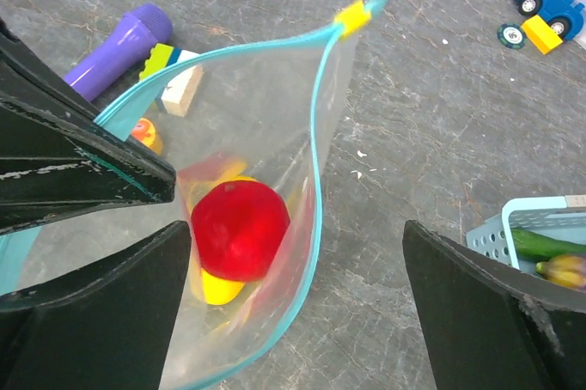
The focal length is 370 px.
Splitting the image down the middle, would the left piece hold less or more of the basket near column 576, row 218 than the right piece?
Less.

Which side of the basket near column 576, row 218 would you tap to send it away from the middle of the picture, left or right?
Left.

